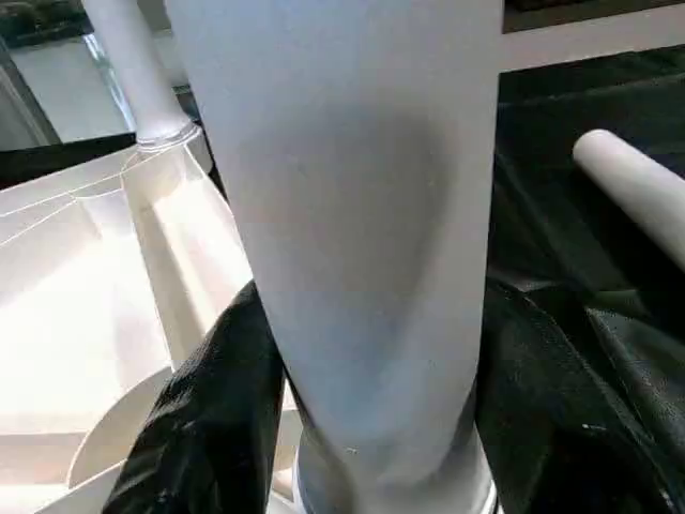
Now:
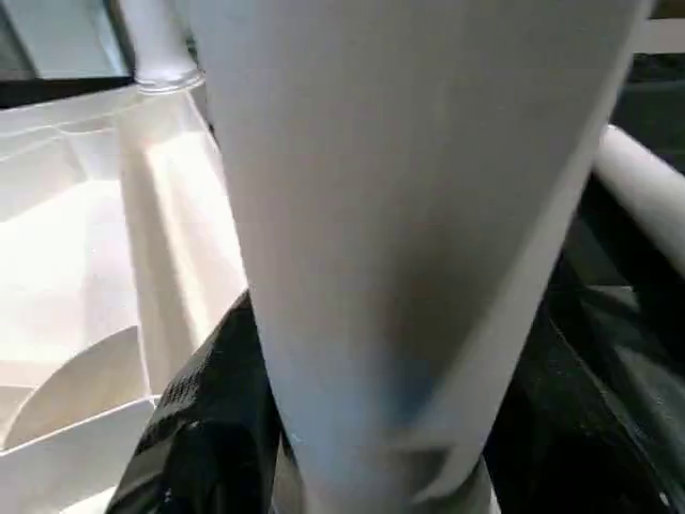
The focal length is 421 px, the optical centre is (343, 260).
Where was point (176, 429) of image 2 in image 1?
on the gripper
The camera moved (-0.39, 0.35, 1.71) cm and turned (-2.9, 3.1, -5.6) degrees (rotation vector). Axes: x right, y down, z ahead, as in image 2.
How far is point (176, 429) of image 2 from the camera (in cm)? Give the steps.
Match in image 1: it moves with the camera, so can't triangulate
Estimated depth ≈ 6.3 cm
